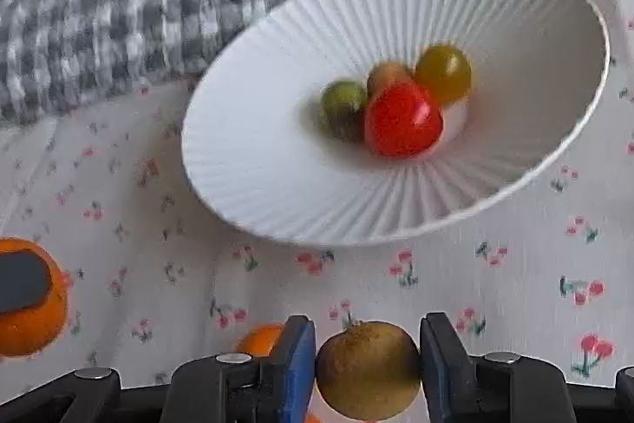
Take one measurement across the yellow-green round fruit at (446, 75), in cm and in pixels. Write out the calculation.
True span ≈ 3.1 cm
Opposite edges: (424, 50), (466, 96)
Span in pixels = √((466 − 424)² + (96 − 50)²) = 62 px
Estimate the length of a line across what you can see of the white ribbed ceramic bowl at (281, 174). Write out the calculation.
True span ≈ 21.0 cm
Opposite edges: (192, 185), (600, 13)
Span in pixels = √((600 − 192)² + (185 − 13)²) = 443 px
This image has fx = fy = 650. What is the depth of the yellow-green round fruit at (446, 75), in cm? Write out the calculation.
Distance from the camera = focal length × true span / span in pixels = 650 × 3.1 / 62 = 32.5 cm
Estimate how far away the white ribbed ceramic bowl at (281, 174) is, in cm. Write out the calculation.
Distance from the camera = focal length × true span / span in pixels = 650 × 21.0 / 443 = 30.8 cm
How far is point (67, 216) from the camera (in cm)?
37.6
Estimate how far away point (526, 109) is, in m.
0.290
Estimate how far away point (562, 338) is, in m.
0.231
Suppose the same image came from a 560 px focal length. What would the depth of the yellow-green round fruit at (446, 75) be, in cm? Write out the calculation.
Distance from the camera = focal length × true span / span in pixels = 560 × 3.1 / 62 = 28.0 cm
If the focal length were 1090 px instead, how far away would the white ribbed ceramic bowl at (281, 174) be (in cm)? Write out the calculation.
Distance from the camera = focal length × true span / span in pixels = 1090 × 21.0 / 443 = 51.7 cm
